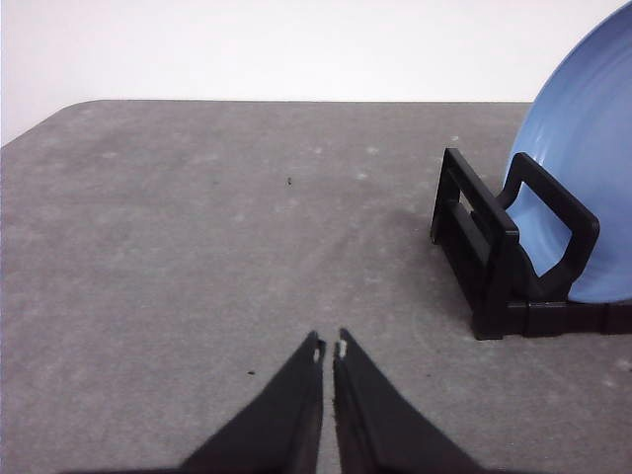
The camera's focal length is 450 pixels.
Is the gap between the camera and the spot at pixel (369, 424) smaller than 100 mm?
yes
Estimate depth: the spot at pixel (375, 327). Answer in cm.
around 28.8 cm
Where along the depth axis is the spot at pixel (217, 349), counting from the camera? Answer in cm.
around 27.2 cm
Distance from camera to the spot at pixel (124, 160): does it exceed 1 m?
no
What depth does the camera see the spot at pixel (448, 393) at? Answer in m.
around 0.246 m
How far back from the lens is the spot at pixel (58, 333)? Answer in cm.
around 28.4 cm
